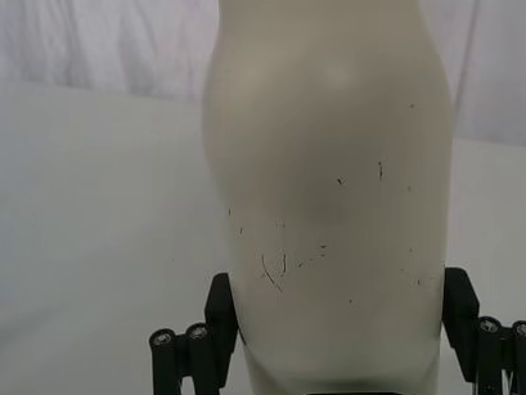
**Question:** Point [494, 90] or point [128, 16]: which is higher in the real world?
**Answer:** Point [128, 16]

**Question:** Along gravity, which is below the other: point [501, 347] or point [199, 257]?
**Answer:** Point [199, 257]

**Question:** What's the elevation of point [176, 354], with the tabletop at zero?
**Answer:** Approximately 4 inches

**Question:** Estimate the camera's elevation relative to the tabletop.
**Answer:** Approximately 9 inches

